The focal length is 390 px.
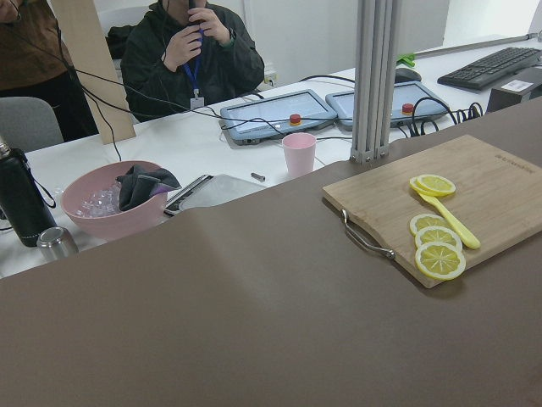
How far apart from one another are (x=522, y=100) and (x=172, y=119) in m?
0.98

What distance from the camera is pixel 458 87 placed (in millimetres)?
1233

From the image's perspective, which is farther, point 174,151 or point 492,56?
point 492,56

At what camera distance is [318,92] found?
4.099 ft

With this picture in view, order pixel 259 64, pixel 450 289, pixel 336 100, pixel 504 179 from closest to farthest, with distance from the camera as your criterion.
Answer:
pixel 450 289
pixel 504 179
pixel 336 100
pixel 259 64

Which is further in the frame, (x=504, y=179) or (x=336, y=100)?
(x=336, y=100)

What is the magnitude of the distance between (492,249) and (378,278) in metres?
0.15

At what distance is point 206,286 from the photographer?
0.52m

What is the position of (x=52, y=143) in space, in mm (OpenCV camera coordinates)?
(-659, -187, 1185)

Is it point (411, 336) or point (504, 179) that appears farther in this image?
point (504, 179)

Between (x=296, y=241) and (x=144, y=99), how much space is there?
880 millimetres

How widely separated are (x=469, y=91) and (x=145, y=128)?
0.99 meters

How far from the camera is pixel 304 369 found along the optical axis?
414mm

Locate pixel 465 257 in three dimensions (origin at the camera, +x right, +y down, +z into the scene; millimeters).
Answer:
(244, 65, 496)

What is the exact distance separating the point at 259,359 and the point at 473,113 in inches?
31.61

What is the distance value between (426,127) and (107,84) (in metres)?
0.84

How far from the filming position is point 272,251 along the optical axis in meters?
0.56

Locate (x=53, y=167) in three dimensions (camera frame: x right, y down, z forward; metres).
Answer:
(-0.573, -0.101, 1.034)

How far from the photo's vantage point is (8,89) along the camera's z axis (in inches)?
50.45

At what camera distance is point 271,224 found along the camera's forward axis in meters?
0.61

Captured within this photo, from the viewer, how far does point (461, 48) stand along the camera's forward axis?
1544 millimetres

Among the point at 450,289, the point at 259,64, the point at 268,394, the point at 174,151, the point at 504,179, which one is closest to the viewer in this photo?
the point at 268,394

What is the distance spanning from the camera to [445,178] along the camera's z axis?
638mm
